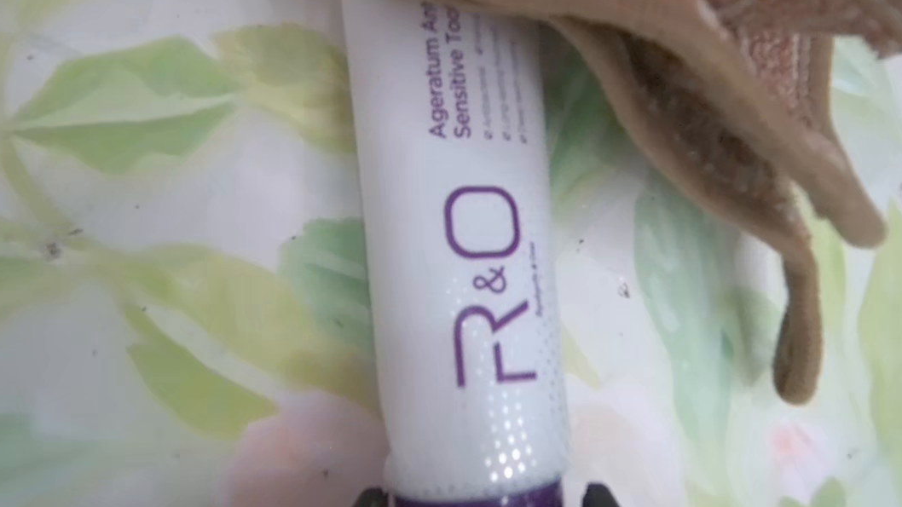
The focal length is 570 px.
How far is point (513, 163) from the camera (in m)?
0.10
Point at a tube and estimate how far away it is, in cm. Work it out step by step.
Pixel: (442, 64)
Edge pixels: (372, 320), (555, 303)
Apparent span = √((555 - 372)² + (320 - 303)²) = 184 px
Actual span ≈ 3.1 cm
Depth = focal length × actual span / apparent span = 570 × 3.1 / 184 = 9.6 cm
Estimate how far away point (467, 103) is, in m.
0.10
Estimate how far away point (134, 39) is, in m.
0.10
